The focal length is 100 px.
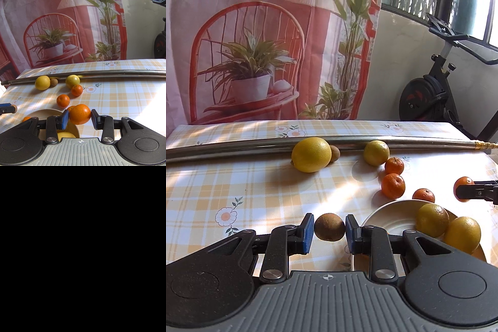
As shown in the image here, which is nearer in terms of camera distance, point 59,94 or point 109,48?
point 59,94

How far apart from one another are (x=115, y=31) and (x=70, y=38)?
1.370ft

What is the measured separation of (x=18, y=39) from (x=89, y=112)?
2.227 feet

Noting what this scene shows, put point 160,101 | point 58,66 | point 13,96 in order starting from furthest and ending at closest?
point 58,66
point 13,96
point 160,101

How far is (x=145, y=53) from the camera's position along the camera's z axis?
112.1 cm

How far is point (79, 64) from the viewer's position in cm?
45.8

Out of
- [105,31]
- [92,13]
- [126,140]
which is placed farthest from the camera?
[105,31]

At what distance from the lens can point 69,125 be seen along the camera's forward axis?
0.19 metres

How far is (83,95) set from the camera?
28.3cm

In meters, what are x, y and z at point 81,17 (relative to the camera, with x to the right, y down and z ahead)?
(-0.007, -0.487, 0.589)

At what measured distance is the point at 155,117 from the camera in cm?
17.1

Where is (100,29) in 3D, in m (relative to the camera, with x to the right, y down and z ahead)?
(0.146, -0.446, 0.695)

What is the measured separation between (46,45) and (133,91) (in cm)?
61.3

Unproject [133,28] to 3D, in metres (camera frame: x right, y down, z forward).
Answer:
(0.673, -0.725, 0.979)

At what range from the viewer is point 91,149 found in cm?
4.7

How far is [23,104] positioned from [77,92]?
0.22m

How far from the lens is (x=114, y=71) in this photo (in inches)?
11.81

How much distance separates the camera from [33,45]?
572 mm

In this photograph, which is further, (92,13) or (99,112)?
(92,13)

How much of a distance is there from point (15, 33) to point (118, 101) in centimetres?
71.1

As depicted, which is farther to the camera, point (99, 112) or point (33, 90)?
point (33, 90)

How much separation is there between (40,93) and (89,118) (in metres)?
0.27

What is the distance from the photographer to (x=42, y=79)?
0.32m
